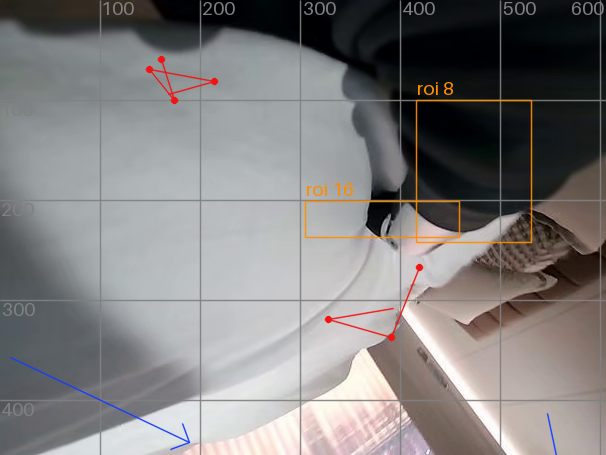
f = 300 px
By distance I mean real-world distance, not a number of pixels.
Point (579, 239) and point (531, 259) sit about 14.7cm from each other.
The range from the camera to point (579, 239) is 94.9cm.
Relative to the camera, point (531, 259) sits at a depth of 105.1cm.
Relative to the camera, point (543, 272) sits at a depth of 113.0cm.
